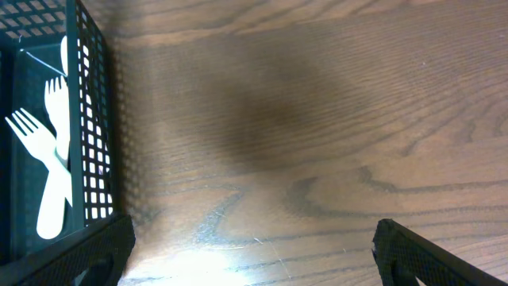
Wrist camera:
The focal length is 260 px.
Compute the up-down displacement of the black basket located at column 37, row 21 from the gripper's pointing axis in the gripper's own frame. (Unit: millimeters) Up 75 mm.
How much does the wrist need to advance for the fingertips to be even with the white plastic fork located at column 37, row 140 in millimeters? 159 mm.
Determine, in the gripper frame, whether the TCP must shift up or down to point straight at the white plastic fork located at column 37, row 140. Down.
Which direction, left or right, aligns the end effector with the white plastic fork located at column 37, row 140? Left.
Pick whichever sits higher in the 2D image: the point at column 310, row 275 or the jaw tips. The jaw tips.
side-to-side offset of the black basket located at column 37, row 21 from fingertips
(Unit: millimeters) Left 218 mm.
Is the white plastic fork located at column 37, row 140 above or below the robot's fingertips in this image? Above.
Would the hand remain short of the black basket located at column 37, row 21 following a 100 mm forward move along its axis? Yes.
